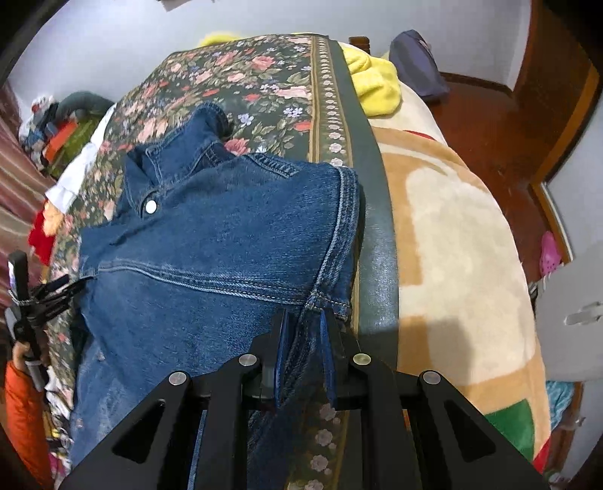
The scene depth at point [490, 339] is 11.7 cm.
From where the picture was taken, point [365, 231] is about 15.6 cm away.
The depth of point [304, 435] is 11.1 cm.
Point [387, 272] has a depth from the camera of 14.4 cm.
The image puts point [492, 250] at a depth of 14.7 cm.
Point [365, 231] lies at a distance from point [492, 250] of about 11.8 cm.
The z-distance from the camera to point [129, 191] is 25.9 cm.
